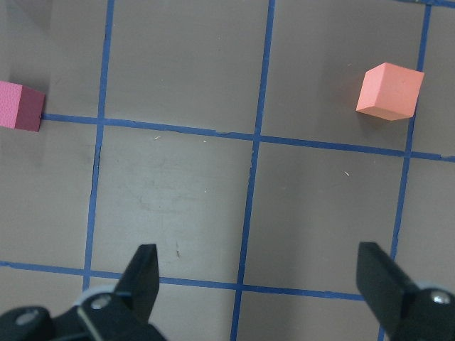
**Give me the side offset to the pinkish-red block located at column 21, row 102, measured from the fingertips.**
30.5 cm left.

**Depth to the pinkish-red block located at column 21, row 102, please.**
44.8 cm.

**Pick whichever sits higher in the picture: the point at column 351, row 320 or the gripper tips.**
The gripper tips.

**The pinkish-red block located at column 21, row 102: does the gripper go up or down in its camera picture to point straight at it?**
Up.

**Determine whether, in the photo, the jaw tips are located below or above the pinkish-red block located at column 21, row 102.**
Below.

